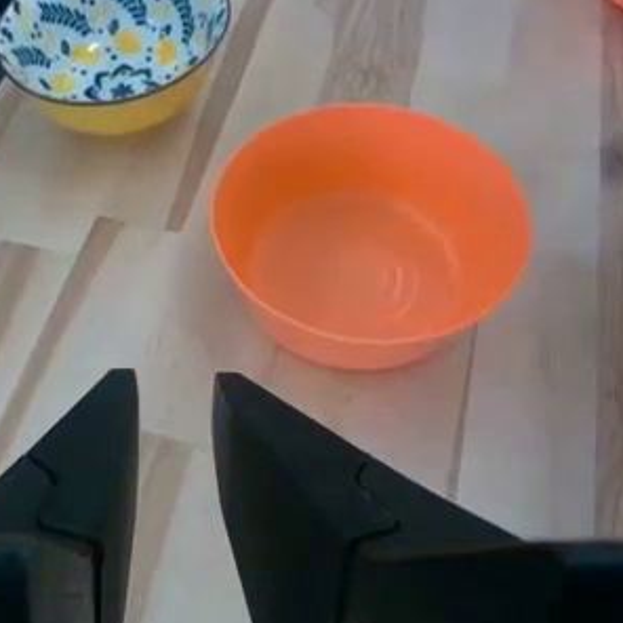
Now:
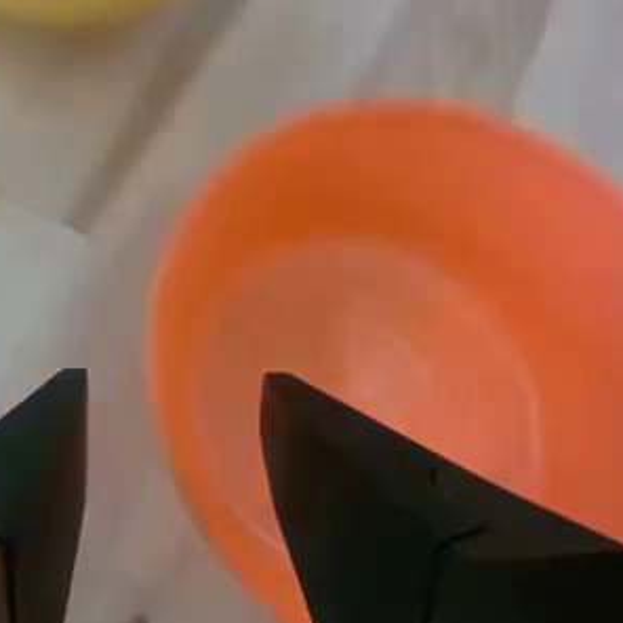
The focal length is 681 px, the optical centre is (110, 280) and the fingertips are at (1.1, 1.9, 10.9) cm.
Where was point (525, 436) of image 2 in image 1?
[447, 262]
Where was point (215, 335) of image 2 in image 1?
[263, 257]
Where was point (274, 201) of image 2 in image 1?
[271, 176]
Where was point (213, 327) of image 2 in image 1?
[261, 253]
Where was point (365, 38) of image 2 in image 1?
[309, 94]
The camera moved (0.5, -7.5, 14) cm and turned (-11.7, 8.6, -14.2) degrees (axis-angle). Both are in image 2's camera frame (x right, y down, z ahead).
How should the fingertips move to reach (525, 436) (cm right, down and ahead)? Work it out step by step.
Match in image 1: (447, 262)
Lens distortion: small
Without the rotation = (447, 262) rotated by (11.7, -8.6, 14.2) degrees = (343, 195)
Disparity in y = 195 - 436 = -241 px
Pixels from centre = 195 - 280 = -85 px
Depth = (focal length * move down - pixels from centre * move ahead) / disparity = (681 * (-7.5) - (-85) * 14) / (-241) = (-5107.5 - (-1190)) / (-241) = -3917.5 / (-241) = 16.3 cm
Right of the camera ~ 10.1 cm
Down from the camera ~ 3.8 cm
From the fingertips = (right, down, depth) - fingertips = (10.1, 3.8, 16.3) - (1.1, 1.9, 10.9) = (9.0, 1.9, 5.4) cm
Would the fingertips close on that exact spot? no
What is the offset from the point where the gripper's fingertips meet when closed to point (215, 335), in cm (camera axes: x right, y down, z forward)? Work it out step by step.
Match in image 1: (263, 257)
Lens distortion: small
Without the rotation = (263, 257) rotated by (11.7, -8.6, 14.2) degrees = (179, 144)
Disparity in y = 144 - 335 = -191 px
Pixels from centre = 144 - 280 = -136 px
Depth = (focal length * move down - pixels from centre * move ahead) / disparity = (681 * (-7.5) - (-136) * 14) / (-191) = (-5107.5 - (-1904)) / (-191) = -3203.5 / (-191) = 16.8 cm
Right of the camera = (x - centre x) * depth / focal length = (215 - 110) * 16.8 / 681 = 2.6 cm
Down from the camera = (y - centre y) * depth / focal length = (335 - 280) * 16.8 / 681 = 1.4 cm
From the fingertips = (right, down, depth) - fingertips = (2.6, 1.4, 16.8) - (1.1, 1.9, 10.9) = (1.5, -0.5, 5.9) cm
Would the fingertips close on that exact spot? no
